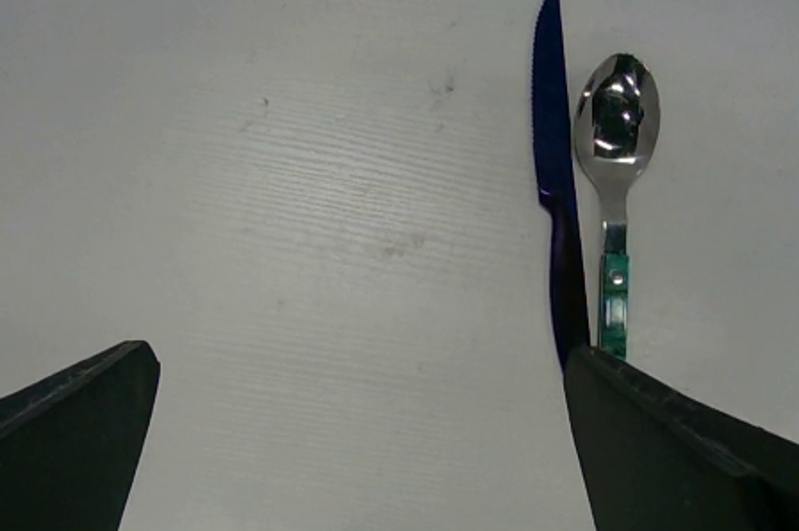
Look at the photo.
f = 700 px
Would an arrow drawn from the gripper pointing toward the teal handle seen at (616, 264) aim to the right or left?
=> right
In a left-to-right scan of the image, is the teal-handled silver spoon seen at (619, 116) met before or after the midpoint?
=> after
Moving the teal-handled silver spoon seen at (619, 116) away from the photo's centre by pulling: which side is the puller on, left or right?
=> right
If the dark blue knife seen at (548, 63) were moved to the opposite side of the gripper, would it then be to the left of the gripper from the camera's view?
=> yes
